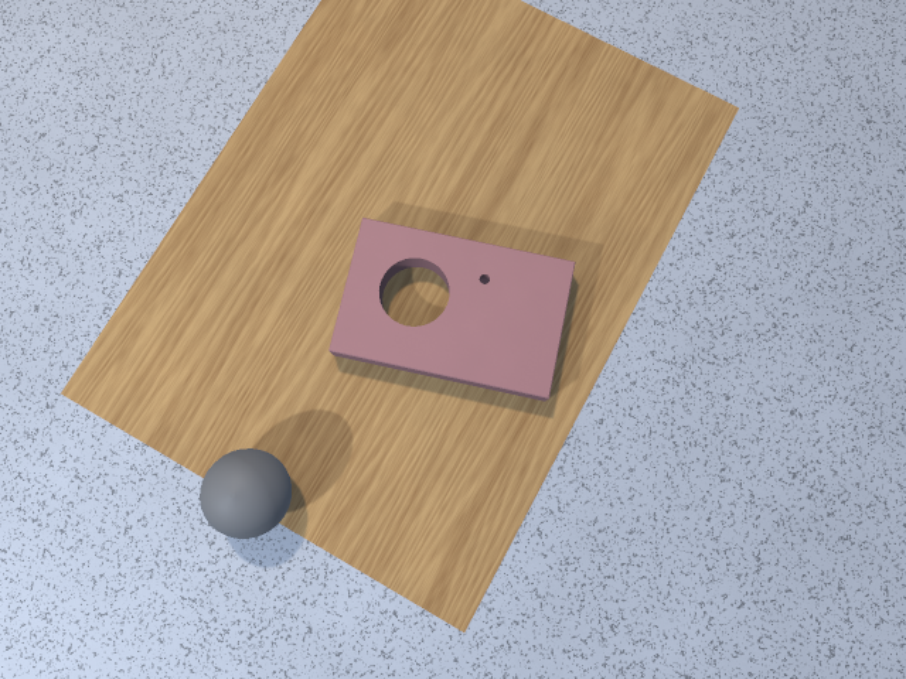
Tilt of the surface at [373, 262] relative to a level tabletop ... 0°
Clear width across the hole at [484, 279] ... 0.5 centimetres
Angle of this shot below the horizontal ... 80°
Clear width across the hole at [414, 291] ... 3.3 centimetres
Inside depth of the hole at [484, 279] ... 0.6 centimetres
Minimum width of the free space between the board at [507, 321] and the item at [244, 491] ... 5.2 centimetres
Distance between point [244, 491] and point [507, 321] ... 13.4 centimetres
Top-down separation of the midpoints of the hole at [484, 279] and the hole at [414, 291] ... 3.3 centimetres
